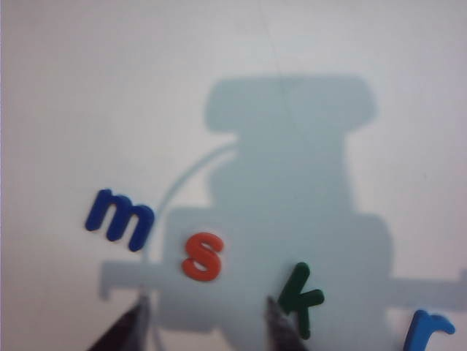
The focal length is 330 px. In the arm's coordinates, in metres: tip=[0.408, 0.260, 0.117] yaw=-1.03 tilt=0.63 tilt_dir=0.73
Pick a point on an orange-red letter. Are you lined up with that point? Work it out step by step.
Orange-red letter: at (205, 256)
Spot straight below the gripper: (242, 258)
Gap right in the image: about -0.018 m
Gap up in the image: about 0.001 m
Image right, in the arm's axes = (cos(yaw), sin(yaw)) = (cos(-1.03), sin(-1.03)) = (0.515, -0.857)
Image up, in the arm's axes = (-sin(yaw), cos(yaw)) = (0.857, 0.515)
Move = gap right * image right + gap up * image up = -0.018 * (0.515, -0.857) + 0.001 * (0.857, 0.515) = (-0.008, 0.016) m
Goal = tip + move = (0.408, 0.260) + (-0.008, 0.016) = (0.400, 0.276) m
Length of the move = sqrt((-0.008)^2 + 0.016^2) = 0.018 m
Lined up (within 0.02 m)? 0.018 < 0.02, so yes
